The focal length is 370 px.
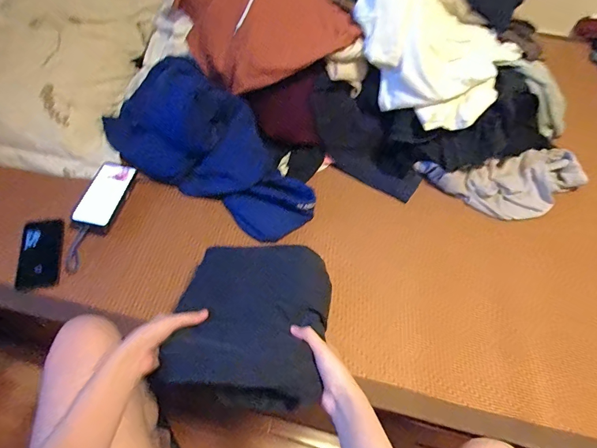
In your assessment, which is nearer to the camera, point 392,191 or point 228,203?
point 228,203

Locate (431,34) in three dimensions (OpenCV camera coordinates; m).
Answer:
(0.285, -0.408, 0.817)

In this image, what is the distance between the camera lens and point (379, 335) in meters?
0.692

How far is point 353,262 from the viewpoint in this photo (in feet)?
2.568

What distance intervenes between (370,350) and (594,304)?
1.571 feet

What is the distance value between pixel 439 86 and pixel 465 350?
0.540 metres

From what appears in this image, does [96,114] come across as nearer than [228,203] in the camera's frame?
No

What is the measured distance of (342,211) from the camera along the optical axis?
2.831 feet

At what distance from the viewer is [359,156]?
0.914 m

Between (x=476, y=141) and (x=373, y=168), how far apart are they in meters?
0.227

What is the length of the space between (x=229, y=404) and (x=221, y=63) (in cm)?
85.2

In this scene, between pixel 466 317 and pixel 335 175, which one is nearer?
pixel 466 317

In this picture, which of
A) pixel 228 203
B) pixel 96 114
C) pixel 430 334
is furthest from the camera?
pixel 96 114

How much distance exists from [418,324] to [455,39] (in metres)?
0.612

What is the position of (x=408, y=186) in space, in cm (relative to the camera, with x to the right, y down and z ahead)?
(26.7, -9.3, 92.1)

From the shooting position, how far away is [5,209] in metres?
0.996

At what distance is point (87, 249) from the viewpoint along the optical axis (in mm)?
717

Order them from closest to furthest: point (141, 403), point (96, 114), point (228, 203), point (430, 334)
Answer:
1. point (141, 403)
2. point (430, 334)
3. point (228, 203)
4. point (96, 114)

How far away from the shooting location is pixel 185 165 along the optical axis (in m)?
0.816

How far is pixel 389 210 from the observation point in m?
0.885

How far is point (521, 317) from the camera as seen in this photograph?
0.739 m

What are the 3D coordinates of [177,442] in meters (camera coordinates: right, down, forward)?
(-0.313, 0.563, 0.930)

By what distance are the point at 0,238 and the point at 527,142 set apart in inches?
59.06
